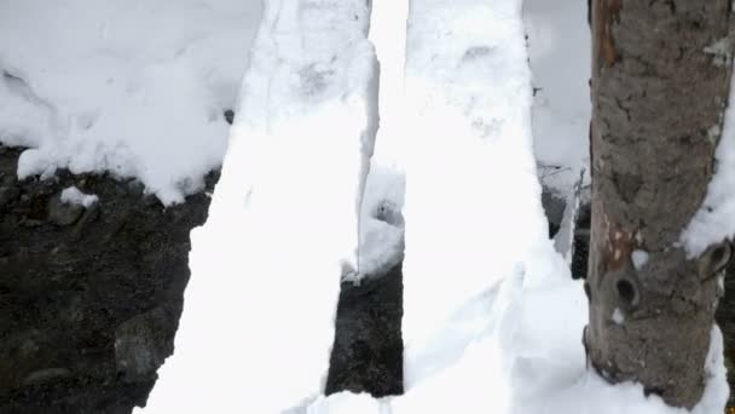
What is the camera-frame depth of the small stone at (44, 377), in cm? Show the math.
Edge pixels: (23, 380), (69, 370)
Actual span across the line of sight ≈ 18.2 cm
Span in pixels = √((69 - 23)² + (380 - 370)²) = 47 px
Focal length ≈ 840 px
Depth = focal length · actual span / span in pixels = 840 · 18.2 / 47 = 325.3 cm
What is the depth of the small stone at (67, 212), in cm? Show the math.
Edge pixels: (48, 202), (79, 218)
Actual span across the line of sight ≈ 14.1 cm
Span in pixels = √((79 - 48)² + (218 - 202)²) = 35 px
Depth = focal length · actual span / span in pixels = 840 · 14.1 / 35 = 338.4 cm
